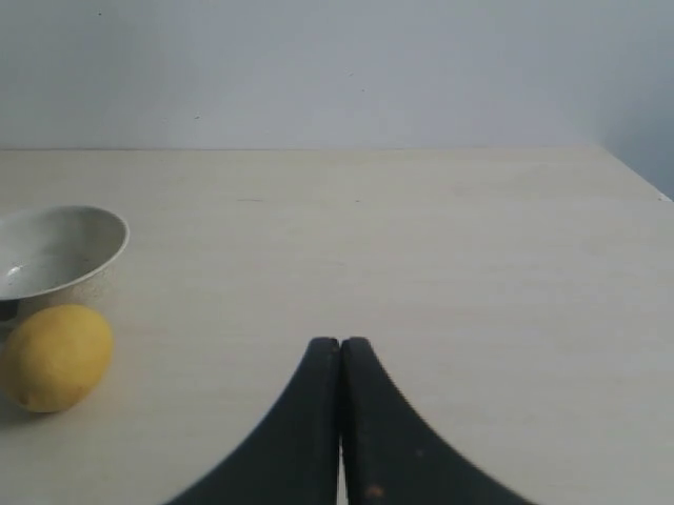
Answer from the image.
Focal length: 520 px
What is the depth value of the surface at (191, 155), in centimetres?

Approx. 66.0 cm.

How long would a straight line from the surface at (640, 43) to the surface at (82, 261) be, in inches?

Approx. 25.9 in.

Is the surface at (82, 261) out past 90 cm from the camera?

Nope.

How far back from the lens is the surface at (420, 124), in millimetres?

Approx. 675 mm.

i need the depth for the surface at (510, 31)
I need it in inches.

Approx. 24.1 in.

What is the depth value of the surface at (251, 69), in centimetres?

Approx. 62.4 cm.

